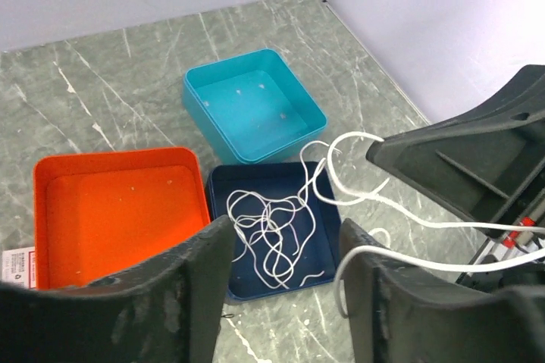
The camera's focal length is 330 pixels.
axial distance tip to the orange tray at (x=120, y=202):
174 millimetres
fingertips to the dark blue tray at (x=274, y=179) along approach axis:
262 millimetres
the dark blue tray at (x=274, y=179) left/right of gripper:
Left
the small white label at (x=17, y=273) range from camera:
355 millimetres
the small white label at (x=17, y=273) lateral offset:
Left 304 millimetres
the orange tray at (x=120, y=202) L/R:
Left
